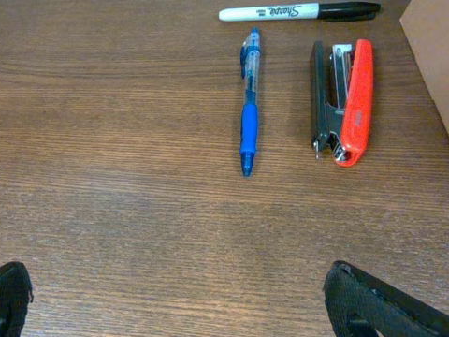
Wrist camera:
**After giving the photo a quarter turn to the left, is the gripper below or above the orange-and-black stapler?**
Below.

**Relative to the gripper, which way, right or left in the camera view, is the orange-and-black stapler's sideways misalignment?**
Right.

